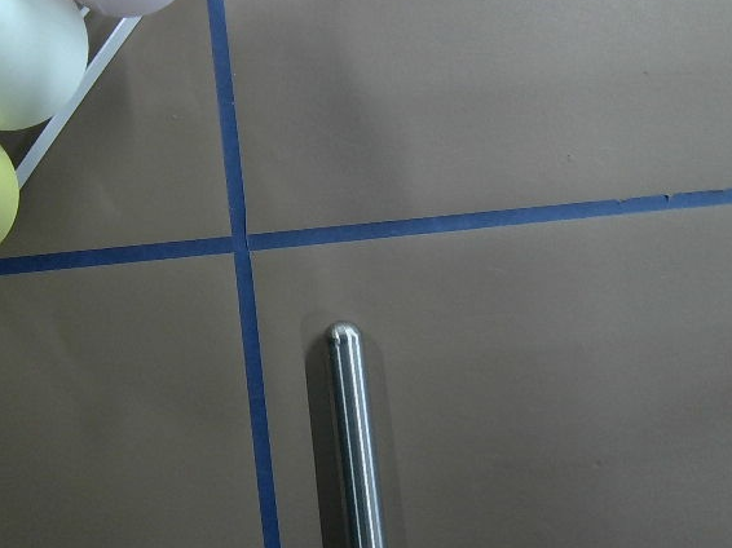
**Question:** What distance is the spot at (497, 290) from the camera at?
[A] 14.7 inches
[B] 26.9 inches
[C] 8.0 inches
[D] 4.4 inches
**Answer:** A

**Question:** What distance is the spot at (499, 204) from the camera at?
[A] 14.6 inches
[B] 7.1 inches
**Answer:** A

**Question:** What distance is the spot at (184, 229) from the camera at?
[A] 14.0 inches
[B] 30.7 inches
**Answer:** A

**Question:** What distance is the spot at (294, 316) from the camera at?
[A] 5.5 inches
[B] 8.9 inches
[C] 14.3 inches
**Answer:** C

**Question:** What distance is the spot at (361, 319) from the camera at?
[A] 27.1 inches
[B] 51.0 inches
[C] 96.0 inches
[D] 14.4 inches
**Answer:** D

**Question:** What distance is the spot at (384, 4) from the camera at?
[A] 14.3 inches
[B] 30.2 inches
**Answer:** A

